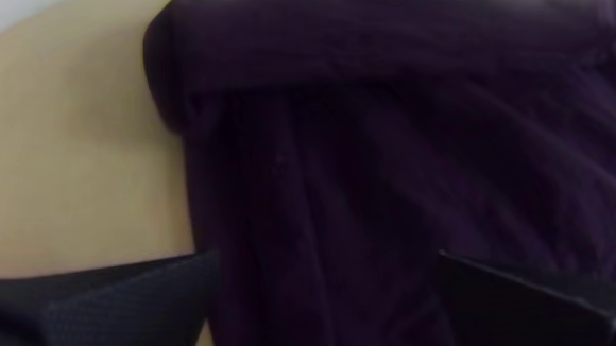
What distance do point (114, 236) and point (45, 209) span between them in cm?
6.0

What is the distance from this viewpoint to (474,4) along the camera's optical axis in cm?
26.9

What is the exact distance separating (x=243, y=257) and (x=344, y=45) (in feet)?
0.428

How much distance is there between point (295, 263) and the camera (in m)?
0.164

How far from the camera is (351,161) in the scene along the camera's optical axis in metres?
0.194

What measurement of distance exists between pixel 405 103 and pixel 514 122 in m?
0.075

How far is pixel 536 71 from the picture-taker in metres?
0.232

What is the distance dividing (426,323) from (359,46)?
0.512 ft

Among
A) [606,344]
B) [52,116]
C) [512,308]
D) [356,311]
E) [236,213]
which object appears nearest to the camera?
[606,344]

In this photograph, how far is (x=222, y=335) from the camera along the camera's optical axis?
156mm

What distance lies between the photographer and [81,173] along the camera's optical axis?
0.658ft

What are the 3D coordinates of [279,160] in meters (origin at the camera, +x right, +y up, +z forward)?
(-0.015, 0.006, 0.189)

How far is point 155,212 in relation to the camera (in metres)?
0.189

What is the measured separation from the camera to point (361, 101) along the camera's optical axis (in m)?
0.209

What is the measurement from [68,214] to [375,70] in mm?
203

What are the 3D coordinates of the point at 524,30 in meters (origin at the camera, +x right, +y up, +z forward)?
(0.182, 0.122, 0.255)

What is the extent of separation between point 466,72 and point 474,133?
0.046m

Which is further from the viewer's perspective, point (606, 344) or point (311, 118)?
point (311, 118)

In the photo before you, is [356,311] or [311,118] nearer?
[356,311]

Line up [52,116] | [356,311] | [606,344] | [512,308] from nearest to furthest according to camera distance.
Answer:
1. [606,344]
2. [512,308]
3. [356,311]
4. [52,116]

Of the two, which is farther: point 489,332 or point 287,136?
point 287,136

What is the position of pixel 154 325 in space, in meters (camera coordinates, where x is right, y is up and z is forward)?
(-0.034, -0.033, 0.070)

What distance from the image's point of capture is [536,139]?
0.660ft
